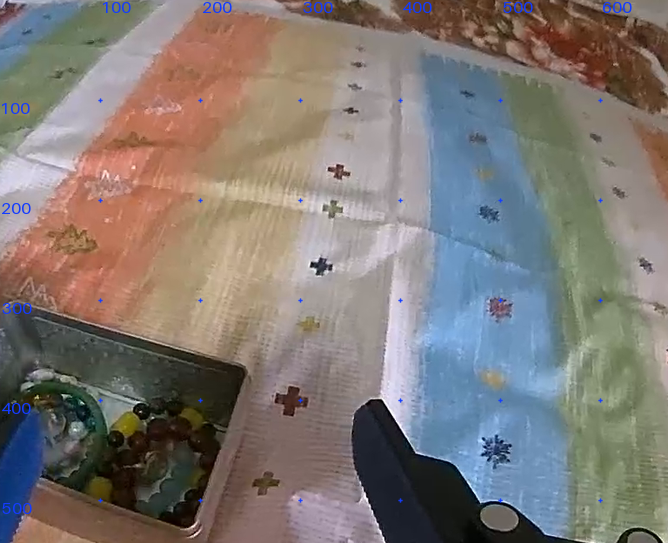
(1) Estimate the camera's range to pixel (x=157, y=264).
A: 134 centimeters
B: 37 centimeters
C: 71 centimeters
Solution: B: 37 centimeters
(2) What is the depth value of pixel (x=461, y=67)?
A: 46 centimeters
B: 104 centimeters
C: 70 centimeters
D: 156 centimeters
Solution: C: 70 centimeters
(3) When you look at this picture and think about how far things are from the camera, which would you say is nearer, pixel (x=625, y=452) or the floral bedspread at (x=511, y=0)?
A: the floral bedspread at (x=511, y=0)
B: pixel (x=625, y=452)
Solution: B: pixel (x=625, y=452)
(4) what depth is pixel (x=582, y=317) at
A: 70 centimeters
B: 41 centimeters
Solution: B: 41 centimeters
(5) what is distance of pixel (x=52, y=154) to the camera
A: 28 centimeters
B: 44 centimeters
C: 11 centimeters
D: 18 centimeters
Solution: B: 44 centimeters
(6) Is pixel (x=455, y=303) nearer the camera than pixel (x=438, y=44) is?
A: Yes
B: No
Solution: A: Yes
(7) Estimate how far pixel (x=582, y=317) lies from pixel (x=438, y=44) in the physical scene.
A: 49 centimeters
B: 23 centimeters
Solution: A: 49 centimeters
